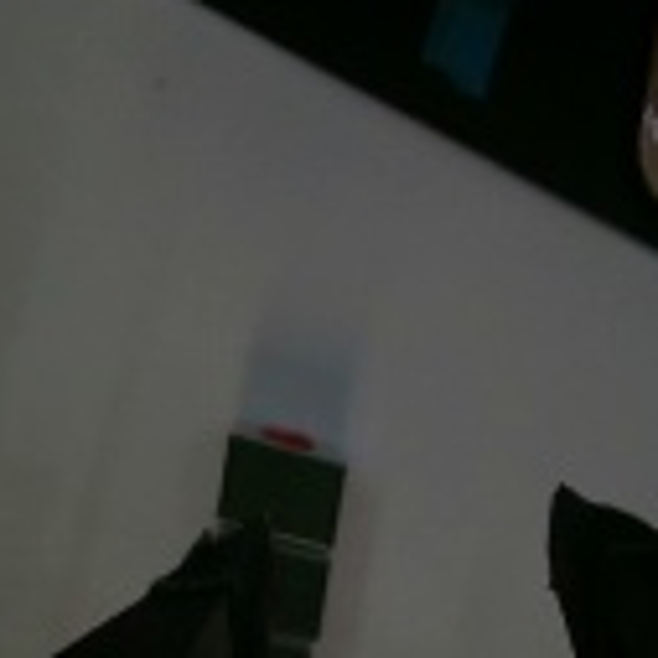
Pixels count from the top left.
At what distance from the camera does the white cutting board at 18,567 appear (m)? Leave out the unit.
0.309
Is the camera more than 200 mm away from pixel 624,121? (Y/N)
Y
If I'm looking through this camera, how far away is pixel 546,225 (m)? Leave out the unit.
0.314
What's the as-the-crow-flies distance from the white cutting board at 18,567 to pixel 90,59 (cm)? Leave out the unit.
14.5
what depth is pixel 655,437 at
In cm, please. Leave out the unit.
31.3
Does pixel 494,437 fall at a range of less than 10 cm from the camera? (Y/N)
N
